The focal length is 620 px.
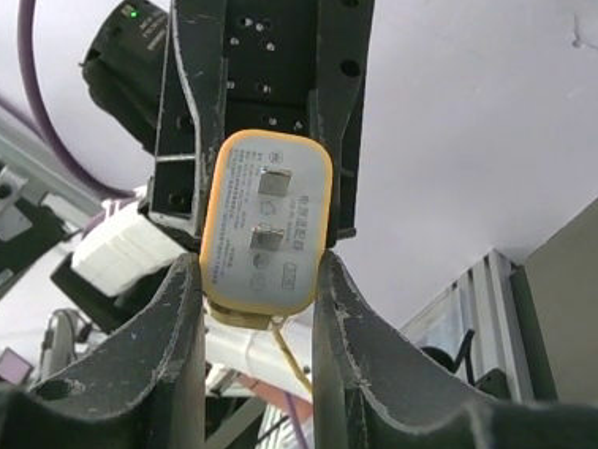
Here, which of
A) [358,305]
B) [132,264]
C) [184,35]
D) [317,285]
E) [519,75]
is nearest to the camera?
[358,305]

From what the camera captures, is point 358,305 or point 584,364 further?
point 584,364

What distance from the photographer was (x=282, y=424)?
1125 mm

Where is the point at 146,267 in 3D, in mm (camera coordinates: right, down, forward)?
(-124, 35, 504)

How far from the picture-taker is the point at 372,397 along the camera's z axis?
0.231ft

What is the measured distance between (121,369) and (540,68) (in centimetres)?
70.3

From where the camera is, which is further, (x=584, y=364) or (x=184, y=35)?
(x=584, y=364)

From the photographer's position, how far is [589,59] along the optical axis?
0.675 m

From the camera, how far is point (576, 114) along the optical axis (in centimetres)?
70.9

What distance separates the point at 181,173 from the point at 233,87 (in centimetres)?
3.8

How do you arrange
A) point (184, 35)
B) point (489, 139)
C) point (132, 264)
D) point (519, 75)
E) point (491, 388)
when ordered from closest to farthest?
point (184, 35)
point (132, 264)
point (491, 388)
point (519, 75)
point (489, 139)

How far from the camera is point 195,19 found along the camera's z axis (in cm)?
22.7

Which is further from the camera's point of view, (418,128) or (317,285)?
(418,128)

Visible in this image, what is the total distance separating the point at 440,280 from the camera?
861 mm

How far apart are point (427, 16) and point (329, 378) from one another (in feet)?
2.148

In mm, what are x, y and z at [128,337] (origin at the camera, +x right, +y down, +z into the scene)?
(-26, 17, 94)

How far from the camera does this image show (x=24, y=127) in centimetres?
86.4

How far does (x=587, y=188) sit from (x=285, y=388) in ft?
1.474

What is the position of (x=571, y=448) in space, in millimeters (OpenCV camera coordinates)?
(14, 12, 34)

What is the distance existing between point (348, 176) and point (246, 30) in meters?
0.070

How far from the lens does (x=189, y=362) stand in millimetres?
90

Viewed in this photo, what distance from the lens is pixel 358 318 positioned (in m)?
0.103

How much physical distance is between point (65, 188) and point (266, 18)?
715 millimetres
